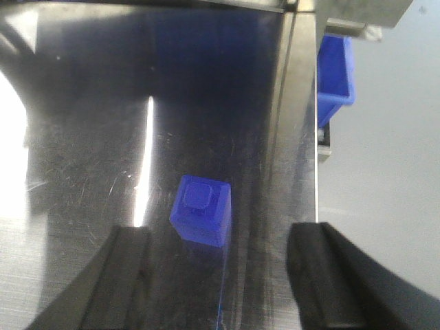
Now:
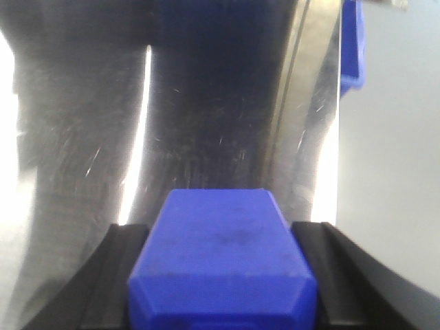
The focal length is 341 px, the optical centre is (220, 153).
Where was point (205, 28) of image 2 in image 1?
[198, 78]
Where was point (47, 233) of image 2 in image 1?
[69, 271]
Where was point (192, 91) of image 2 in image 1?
[188, 136]
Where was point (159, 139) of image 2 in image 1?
[161, 181]
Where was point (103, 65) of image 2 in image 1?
[110, 117]
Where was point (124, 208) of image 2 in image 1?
hidden
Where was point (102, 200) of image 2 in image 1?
hidden
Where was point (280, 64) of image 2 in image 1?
[264, 107]
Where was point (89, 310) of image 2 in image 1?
on the gripper
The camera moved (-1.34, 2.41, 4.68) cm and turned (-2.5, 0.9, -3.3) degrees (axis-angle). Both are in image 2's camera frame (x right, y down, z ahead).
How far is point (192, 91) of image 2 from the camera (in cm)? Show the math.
Same point in image 1: (188, 136)
Lens distortion: small
Without the rotation = (188, 136) rotated by (2.5, -0.9, 3.3) degrees = (184, 119)
Parallax in y = 119 - 91 = 28 px
Pixels from centre = 119 - 153 = -34 px
Depth = (focal length * move down - pixels from centre * move ahead) / parallax = (341 * 2.41 - (-34) * 4.68) / 28 = (821.81 - (-159.12)) / 28 = 980.93 / 28 = 35.0 cm
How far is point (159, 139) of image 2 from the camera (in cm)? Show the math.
Same point in image 1: (161, 181)
Lens distortion: small
Without the rotation = (161, 181) rotated by (2.5, -0.9, 3.3) degrees = (155, 163)
Parallax in y = 163 - 139 = 24 px
Pixels from centre = 163 - 153 = 10 px
Depth = (focal length * move down - pixels from centre * move ahead) / parallax = (341 * 2.41 - 10 * 4.68) / 24 = (821.81 - 46.8) / 24 = 775.01 / 24 = 32.3 cm
